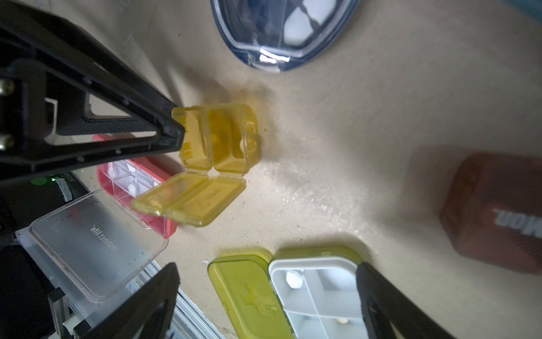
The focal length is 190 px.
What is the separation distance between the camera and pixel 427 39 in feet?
0.267

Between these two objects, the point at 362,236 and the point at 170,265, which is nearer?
the point at 170,265

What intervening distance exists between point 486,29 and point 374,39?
39mm

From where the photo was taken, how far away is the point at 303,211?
0.133 meters

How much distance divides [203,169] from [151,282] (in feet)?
0.217

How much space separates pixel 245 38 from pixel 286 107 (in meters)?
0.040

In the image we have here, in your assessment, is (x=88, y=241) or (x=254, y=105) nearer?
(x=254, y=105)

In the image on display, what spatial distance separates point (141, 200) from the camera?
10.6 centimetres

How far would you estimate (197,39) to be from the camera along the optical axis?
129 mm

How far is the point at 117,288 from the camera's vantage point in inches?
6.10

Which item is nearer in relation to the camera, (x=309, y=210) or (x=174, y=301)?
(x=174, y=301)

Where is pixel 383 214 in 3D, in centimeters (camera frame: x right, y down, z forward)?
(6.7, 2.5, 11.0)

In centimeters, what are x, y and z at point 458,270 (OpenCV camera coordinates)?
(10.2, 5.1, 10.2)

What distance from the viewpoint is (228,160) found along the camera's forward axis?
0.402 feet

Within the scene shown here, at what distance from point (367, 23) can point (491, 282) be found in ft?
0.444

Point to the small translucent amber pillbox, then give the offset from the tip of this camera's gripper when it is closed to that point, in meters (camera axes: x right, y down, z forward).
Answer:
[217,138], offset (-0.032, -0.068, 0.025)

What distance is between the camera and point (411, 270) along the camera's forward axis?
4.42 inches

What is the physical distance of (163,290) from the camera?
8.2 cm
